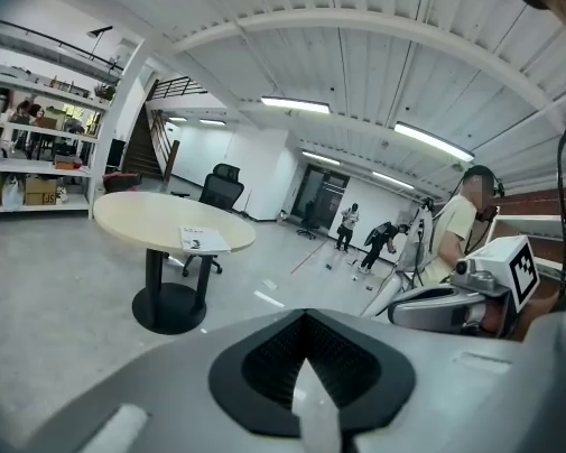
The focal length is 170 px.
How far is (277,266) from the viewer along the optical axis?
2.523 m

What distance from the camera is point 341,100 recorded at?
2299 millimetres

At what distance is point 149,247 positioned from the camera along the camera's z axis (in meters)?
0.537

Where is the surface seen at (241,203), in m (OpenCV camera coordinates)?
(-1.214, -0.673, 4.896)

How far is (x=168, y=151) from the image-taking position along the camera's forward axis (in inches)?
185.10

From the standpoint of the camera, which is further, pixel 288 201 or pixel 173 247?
pixel 288 201

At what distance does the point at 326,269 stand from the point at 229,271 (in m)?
1.858

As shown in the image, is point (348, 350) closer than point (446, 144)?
Yes

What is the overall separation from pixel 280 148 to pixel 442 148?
3776 mm

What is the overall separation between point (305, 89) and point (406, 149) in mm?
2326

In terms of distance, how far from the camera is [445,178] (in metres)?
2.970

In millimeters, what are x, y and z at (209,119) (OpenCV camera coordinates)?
(-2432, -3441, 4791)

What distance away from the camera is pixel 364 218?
4.699m

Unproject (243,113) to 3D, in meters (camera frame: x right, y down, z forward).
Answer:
(-1.045, -2.883, 3.879)

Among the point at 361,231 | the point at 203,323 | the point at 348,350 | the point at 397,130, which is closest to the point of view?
the point at 348,350

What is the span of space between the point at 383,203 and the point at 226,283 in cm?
473.4

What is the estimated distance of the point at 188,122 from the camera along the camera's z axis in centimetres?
536.3

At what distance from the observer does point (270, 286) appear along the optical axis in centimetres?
191.4

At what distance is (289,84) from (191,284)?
320.1cm

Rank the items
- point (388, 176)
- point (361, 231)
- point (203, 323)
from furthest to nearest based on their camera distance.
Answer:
point (361, 231), point (388, 176), point (203, 323)

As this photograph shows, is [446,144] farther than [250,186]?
No

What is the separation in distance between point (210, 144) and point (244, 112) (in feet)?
6.201

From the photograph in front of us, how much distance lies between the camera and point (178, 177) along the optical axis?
5.605m
